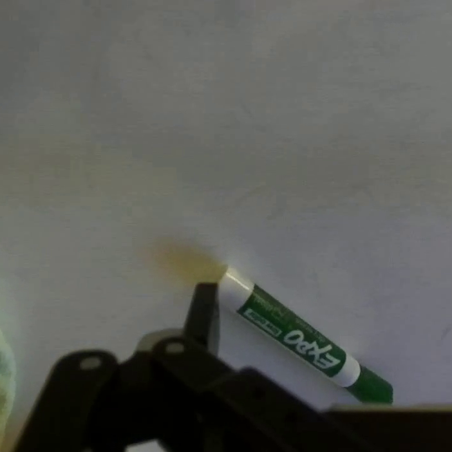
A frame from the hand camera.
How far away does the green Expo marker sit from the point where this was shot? approx. 238 millimeters
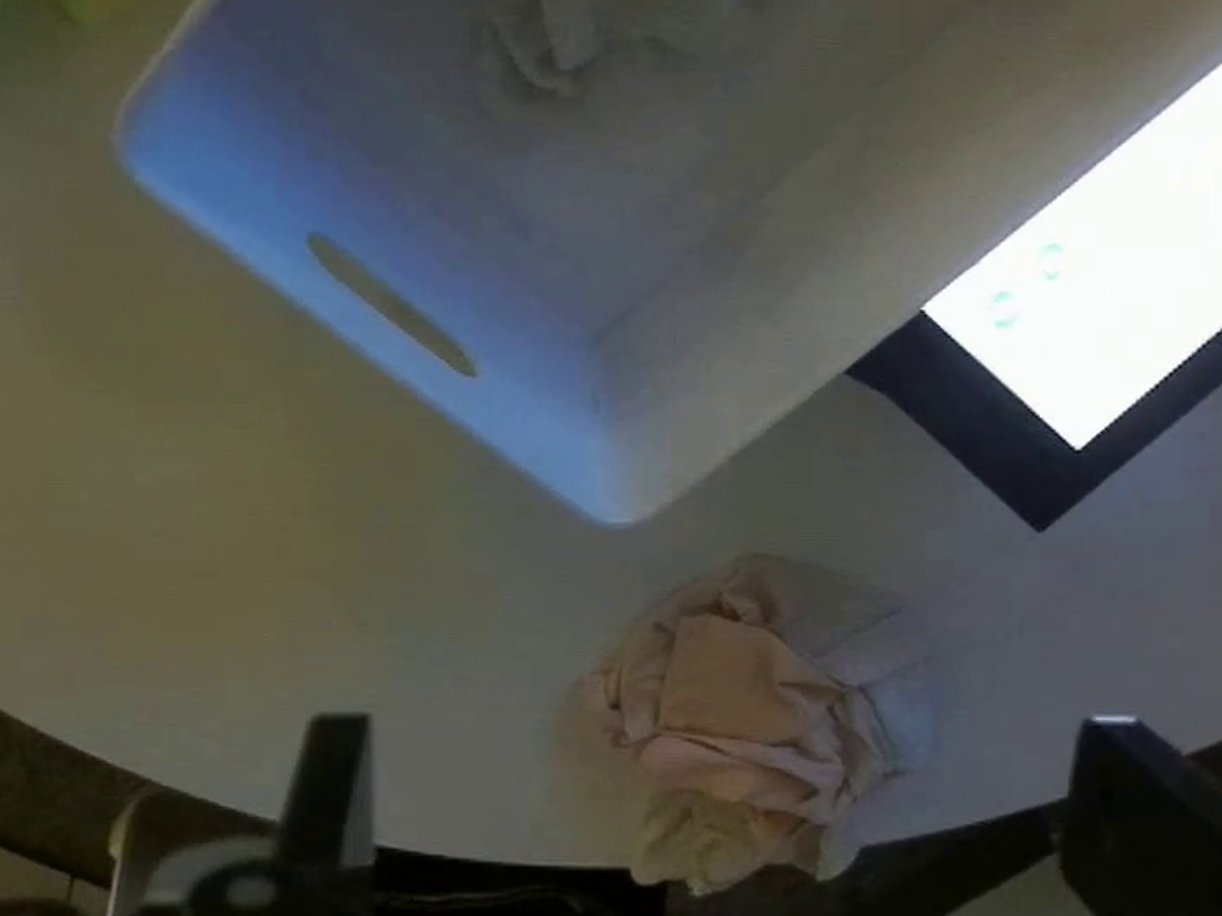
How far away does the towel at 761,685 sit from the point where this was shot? approx. 855 millimeters
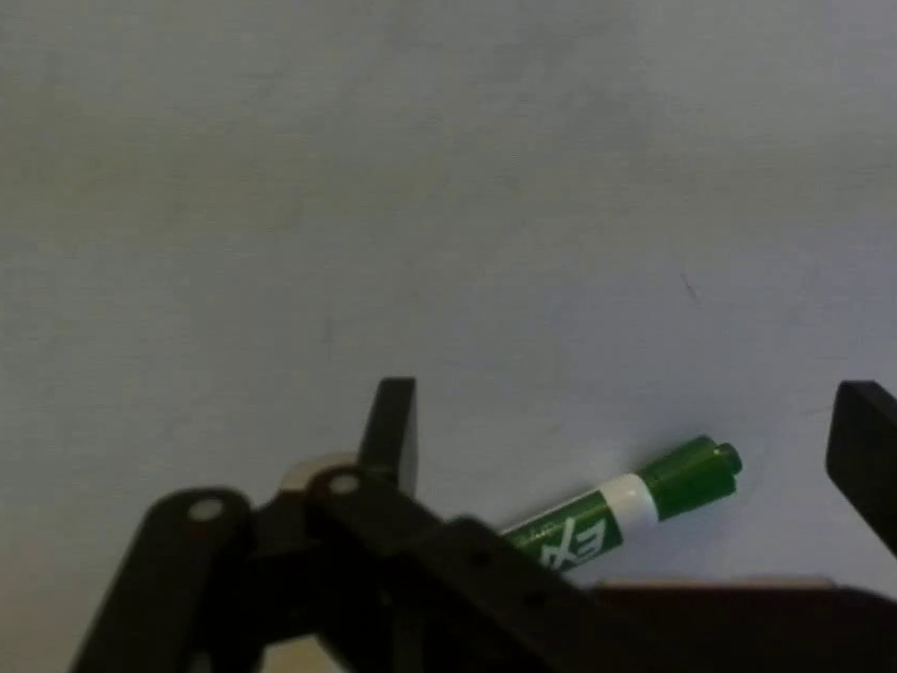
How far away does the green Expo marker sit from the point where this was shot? approx. 211 millimeters
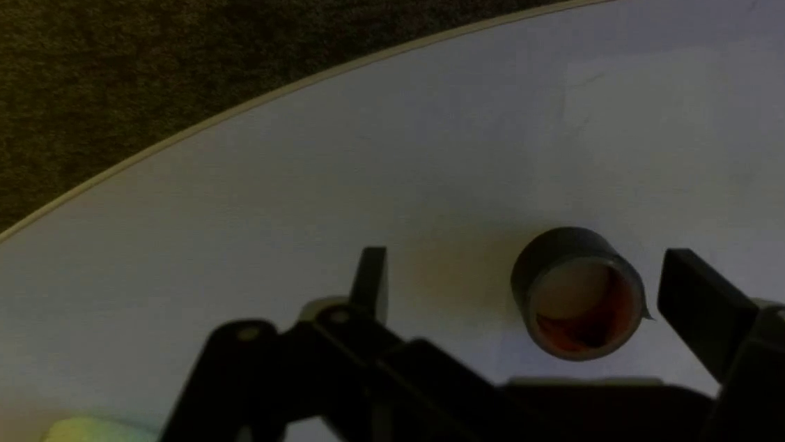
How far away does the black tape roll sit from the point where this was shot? approx. 221 millimeters
